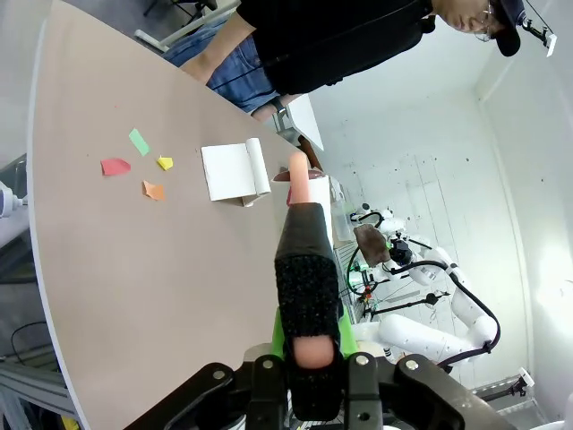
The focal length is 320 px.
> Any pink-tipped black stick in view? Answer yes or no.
Yes.
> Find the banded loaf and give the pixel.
I can't find the banded loaf in this picture.
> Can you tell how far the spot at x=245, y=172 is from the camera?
59.1 centimeters.
